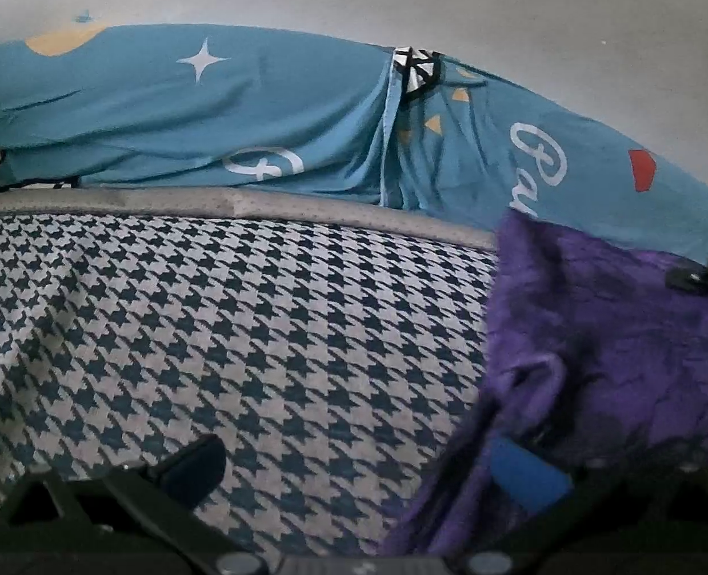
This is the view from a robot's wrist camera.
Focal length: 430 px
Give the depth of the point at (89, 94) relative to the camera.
0.335 meters
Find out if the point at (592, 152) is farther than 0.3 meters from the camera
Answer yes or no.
yes
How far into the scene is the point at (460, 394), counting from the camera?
0.259 meters
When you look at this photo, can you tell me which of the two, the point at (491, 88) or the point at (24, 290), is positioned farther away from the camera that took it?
the point at (491, 88)
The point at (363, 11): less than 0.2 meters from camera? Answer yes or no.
no
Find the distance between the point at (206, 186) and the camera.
0.383 meters
